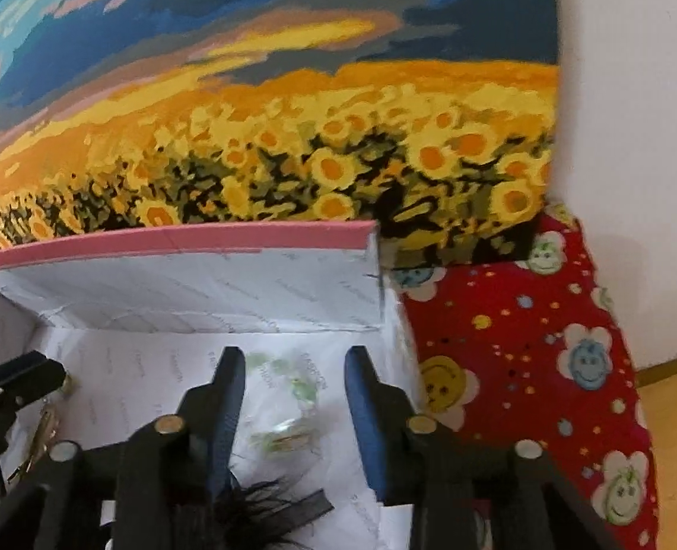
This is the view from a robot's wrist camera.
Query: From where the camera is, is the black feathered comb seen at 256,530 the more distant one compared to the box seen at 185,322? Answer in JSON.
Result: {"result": false}
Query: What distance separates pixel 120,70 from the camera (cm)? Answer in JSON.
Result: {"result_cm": 12.9}
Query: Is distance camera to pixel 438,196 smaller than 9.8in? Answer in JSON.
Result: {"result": true}
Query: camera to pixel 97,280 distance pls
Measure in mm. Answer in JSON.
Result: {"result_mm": 164}
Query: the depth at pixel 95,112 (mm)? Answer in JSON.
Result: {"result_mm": 143}
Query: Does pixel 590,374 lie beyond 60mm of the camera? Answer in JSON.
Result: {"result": true}
